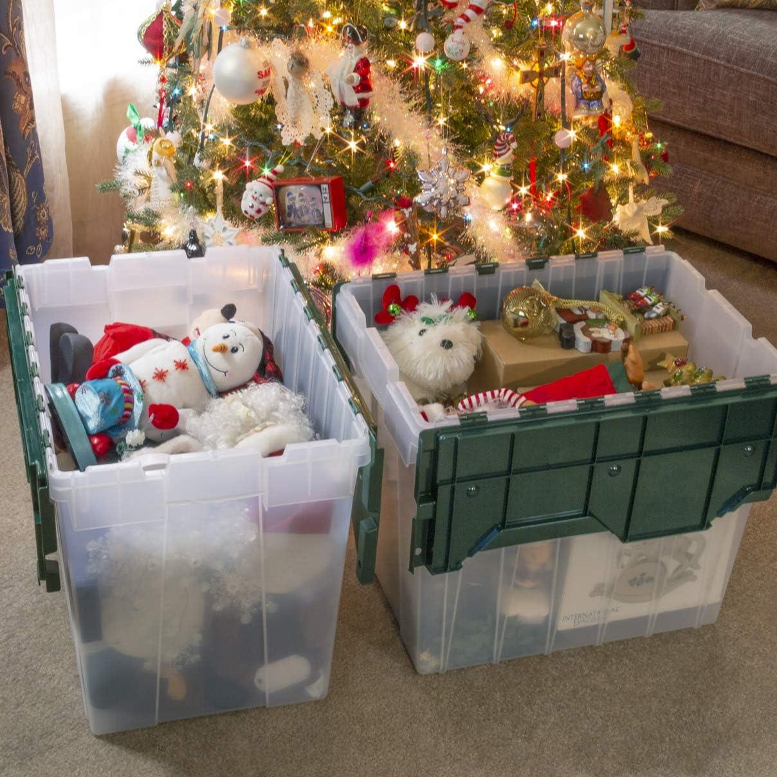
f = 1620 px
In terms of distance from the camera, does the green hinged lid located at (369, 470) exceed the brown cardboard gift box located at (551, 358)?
No.
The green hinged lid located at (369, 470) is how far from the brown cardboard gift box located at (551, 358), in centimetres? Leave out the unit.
44.2
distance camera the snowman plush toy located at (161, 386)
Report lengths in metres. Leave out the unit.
2.320
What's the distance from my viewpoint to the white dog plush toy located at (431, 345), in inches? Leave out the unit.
92.2
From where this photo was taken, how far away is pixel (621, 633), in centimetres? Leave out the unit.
238.9
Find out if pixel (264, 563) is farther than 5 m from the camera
No.
